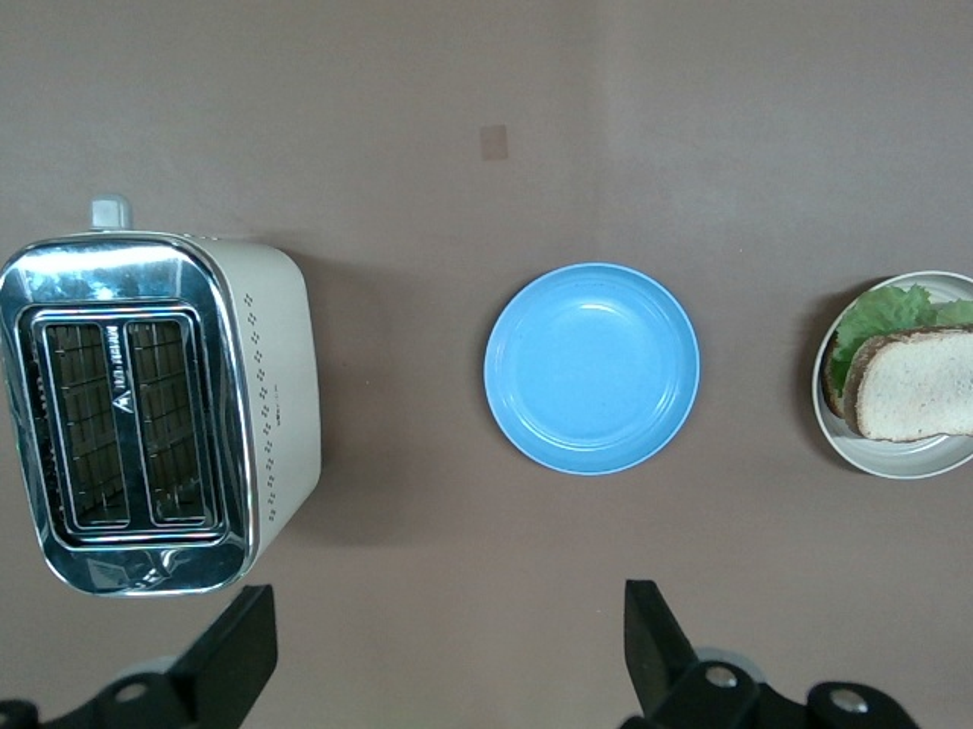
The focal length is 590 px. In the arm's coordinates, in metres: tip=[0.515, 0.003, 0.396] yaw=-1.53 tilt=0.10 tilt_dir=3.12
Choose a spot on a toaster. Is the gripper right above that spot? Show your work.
Toaster: pixel (160, 365)
Going straight down, the gripper lands at: (483, 361)
Gap right in the image ≈ -0.218 m
Gap up in the image ≈ 0.024 m
Image right, in the arm's axes = (cos(yaw), sin(yaw)) = (cos(-1.53), sin(-1.53)) = (0.041, -0.999)
Image up, in the arm's axes = (-sin(yaw), cos(yaw)) = (0.999, 0.041)
Move = gap right × image right + gap up × image up = -0.218 × (0.041, -0.999) + 0.024 × (0.999, 0.041) = (0.015, 0.219) m
New position = tip + move = (0.515, 0.003) + (0.015, 0.219) = (0.530, 0.222) m
Distance to move = √(0.015² + 0.219²) = 0.220 m
Lined up (within 0.02 m)? 0.220 ≥ 0.02, so no
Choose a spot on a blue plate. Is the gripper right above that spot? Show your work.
Blue plate: pixel (593, 350)
Going straight down, the gripper lands at: (483, 361)
Gap right in the image ≈ 0.103 m
Gap up in the image ≈ 0.007 m
Image right, in the arm's axes = (cos(yaw), sin(yaw)) = (cos(-1.53), sin(-1.53)) = (0.041, -0.999)
Image up, in the arm's axes = (-sin(yaw), cos(yaw)) = (0.999, 0.041)
Move = gap right × image right + gap up × image up = 0.103 × (0.041, -0.999) + 0.007 × (0.999, 0.041) = (0.011, -0.103) m
New position = tip + move = (0.515, 0.003) + (0.011, -0.103) = (0.526, -0.100) m
Distance to move = √(0.011² + (-0.103)²) = 0.104 m
Lined up (within 0.02 m)? 0.104 ≥ 0.02, so no
